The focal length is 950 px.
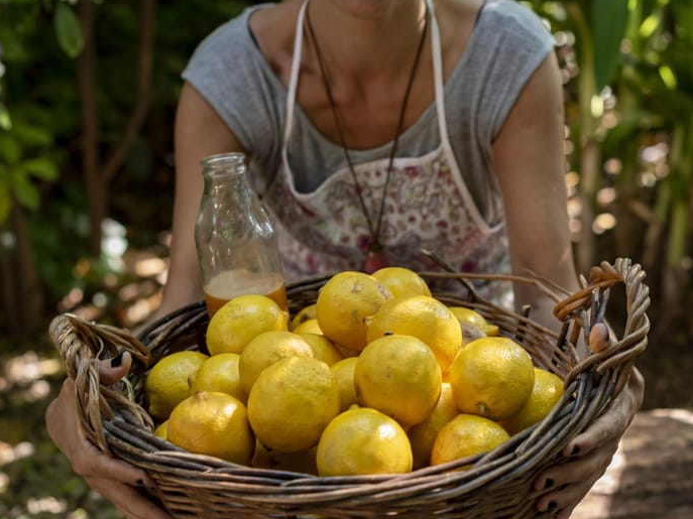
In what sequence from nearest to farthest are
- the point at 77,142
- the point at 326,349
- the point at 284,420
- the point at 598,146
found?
the point at 284,420
the point at 326,349
the point at 598,146
the point at 77,142

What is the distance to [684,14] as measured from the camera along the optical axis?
2509mm

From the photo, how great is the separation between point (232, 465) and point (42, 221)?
2631 mm

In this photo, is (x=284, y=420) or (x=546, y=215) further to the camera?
(x=546, y=215)

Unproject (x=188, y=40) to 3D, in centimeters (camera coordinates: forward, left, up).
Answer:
(372, 61, 84)

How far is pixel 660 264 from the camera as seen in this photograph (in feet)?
10.4

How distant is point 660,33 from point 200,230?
2.32m

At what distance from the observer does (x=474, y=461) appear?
93 centimetres

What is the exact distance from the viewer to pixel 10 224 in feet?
10.2

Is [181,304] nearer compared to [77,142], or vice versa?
[181,304]

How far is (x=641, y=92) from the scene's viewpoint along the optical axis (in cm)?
282

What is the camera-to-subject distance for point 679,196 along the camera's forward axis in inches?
111

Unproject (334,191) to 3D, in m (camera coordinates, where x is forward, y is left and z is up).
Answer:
(1.78, 0.02, 0.13)

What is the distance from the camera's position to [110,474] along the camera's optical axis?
1.01 meters

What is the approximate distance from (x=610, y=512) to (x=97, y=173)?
2.15 metres

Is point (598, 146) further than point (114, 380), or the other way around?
point (598, 146)

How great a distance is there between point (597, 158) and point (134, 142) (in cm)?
183

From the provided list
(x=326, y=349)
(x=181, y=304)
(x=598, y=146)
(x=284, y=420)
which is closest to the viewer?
(x=284, y=420)

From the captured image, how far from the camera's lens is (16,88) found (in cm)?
311

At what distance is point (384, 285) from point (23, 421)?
1932 millimetres

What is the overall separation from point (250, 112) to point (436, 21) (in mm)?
372

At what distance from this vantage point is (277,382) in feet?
3.26

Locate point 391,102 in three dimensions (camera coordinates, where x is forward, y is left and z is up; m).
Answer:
(1.74, -0.08, 0.29)
